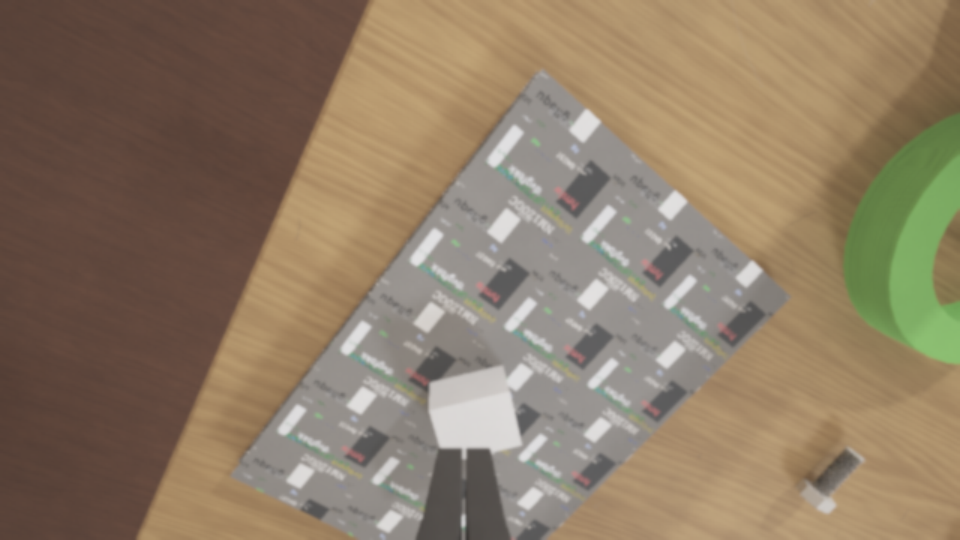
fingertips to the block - 0.06m
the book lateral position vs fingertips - right 0.03m
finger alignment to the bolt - right 0.19m and down 0.08m
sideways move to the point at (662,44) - right 0.08m
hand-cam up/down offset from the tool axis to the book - up 0.03m
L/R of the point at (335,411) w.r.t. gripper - left
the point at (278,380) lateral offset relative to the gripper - left 0.09m
